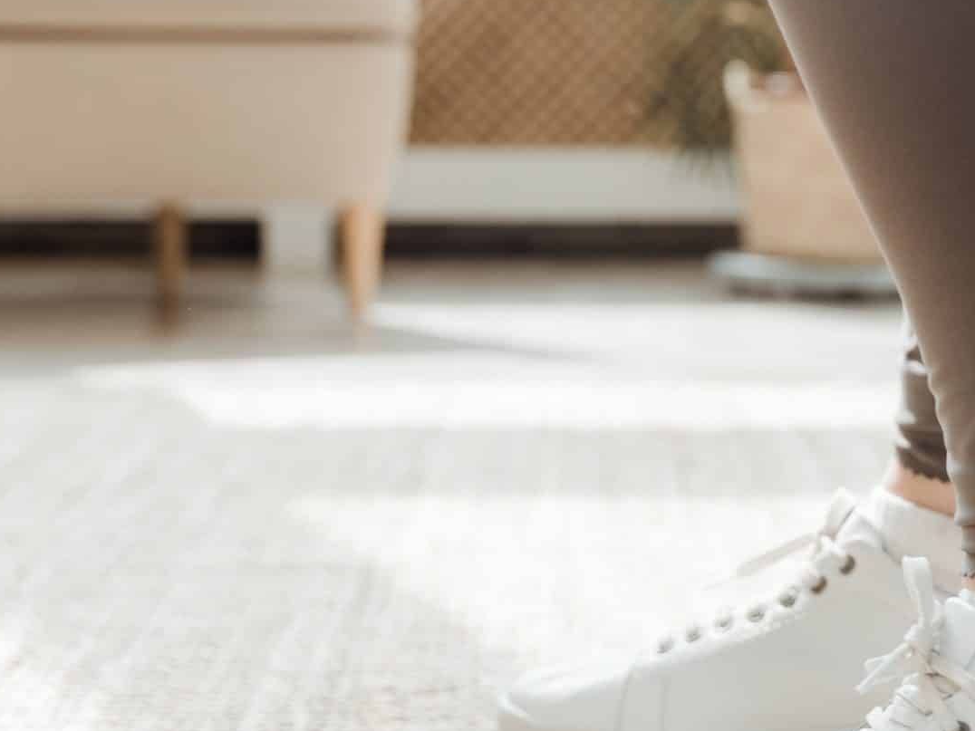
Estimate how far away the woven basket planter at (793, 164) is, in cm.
250.8
